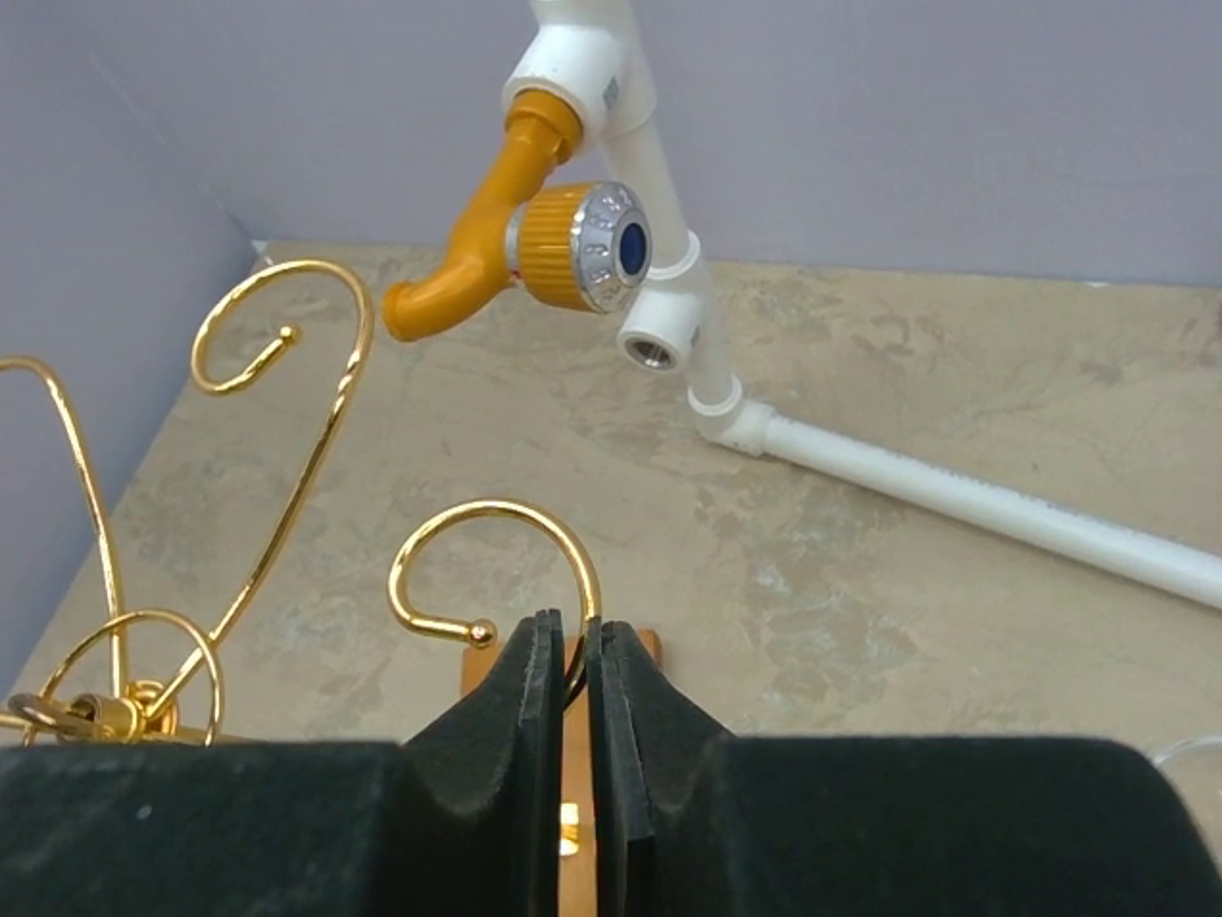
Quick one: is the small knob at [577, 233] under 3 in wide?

yes

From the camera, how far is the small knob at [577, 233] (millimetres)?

~236 mm

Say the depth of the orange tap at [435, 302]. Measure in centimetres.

~27.0 cm

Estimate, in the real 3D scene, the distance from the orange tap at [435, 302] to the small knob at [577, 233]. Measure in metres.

~0.059 m

